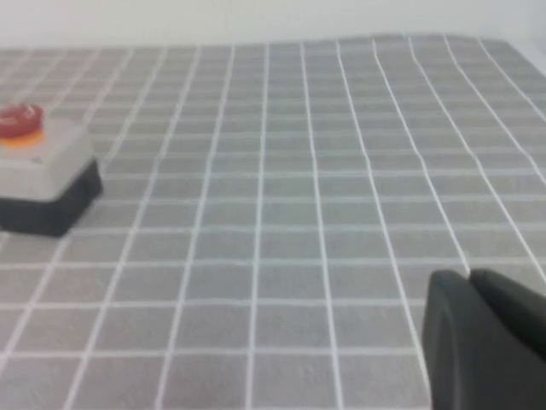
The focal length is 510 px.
Estimate, in the real 3D scene, the distance from the spot at column 33, row 372 to the spot at column 243, row 209. Report lengths in centimetres. Roughly is fine. Just the number.
19
Locate the box with one point. Don't guess: give 'None' if it isn't shown.
column 52, row 166
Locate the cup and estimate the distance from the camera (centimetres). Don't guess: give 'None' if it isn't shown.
None
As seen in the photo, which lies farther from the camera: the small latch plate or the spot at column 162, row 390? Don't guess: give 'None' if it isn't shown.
None
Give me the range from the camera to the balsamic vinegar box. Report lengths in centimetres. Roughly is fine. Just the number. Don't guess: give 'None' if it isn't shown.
None
